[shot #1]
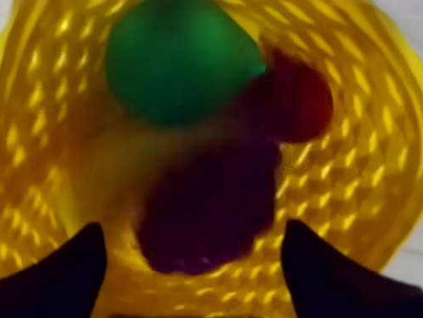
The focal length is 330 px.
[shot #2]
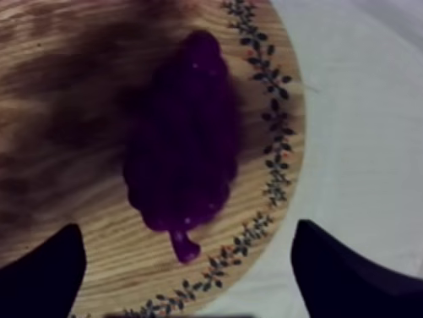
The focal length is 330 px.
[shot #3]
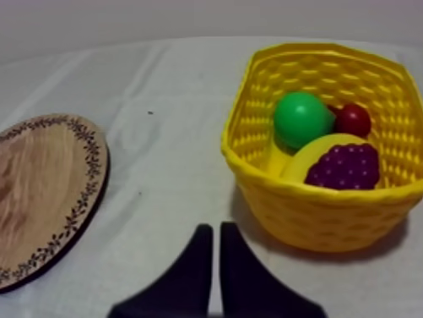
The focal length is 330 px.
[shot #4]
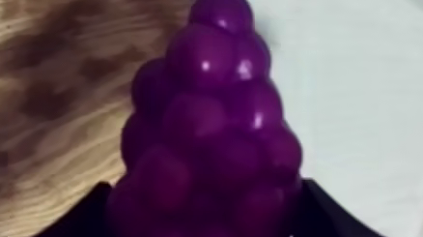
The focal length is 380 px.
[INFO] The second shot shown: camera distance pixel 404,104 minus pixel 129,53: 7.2 cm
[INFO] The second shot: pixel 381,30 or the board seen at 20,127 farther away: Pixel 381,30
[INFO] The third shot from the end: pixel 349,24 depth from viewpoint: 21.3 cm
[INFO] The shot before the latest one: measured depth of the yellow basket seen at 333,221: 22.0 cm
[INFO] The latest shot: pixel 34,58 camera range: 22.0 cm
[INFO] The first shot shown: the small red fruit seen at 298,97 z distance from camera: 16.6 cm
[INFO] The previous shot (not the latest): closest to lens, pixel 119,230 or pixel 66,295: Pixel 66,295
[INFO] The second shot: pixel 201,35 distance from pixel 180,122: 5.6 cm
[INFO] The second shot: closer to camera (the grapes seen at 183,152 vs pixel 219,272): The grapes seen at 183,152
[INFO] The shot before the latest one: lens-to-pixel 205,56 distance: 56.1 cm
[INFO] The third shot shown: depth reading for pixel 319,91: 38.0 cm
